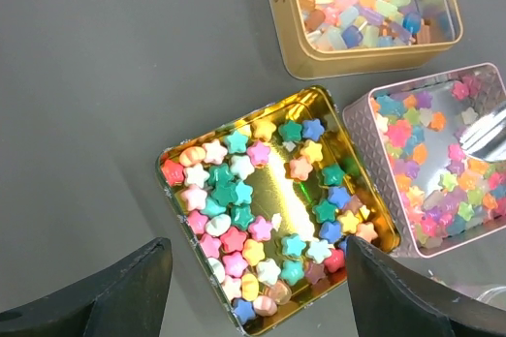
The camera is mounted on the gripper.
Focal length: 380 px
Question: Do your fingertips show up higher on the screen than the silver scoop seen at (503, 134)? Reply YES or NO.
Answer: NO

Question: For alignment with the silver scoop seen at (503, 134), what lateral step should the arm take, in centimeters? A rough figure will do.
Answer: right by 22 cm

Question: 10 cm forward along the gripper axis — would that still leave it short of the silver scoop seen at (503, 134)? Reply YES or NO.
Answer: YES

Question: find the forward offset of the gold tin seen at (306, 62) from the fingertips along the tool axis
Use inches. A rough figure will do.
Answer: 10 in

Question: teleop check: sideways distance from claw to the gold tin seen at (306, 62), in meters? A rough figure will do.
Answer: right by 0.05 m

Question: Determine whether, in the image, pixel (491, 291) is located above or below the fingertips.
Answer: below

